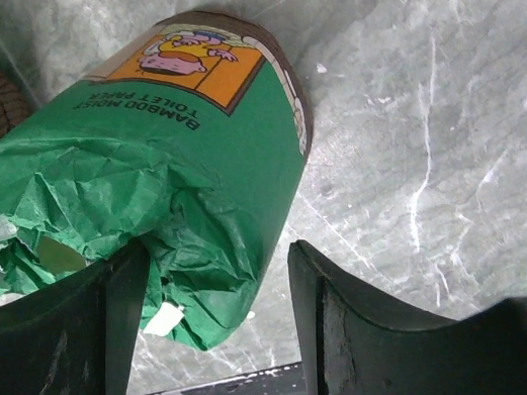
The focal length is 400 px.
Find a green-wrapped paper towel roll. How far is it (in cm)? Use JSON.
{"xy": [176, 149], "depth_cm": 12.1}
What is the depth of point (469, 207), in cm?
22.7
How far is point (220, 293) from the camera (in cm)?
13.8
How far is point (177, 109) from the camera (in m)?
0.133
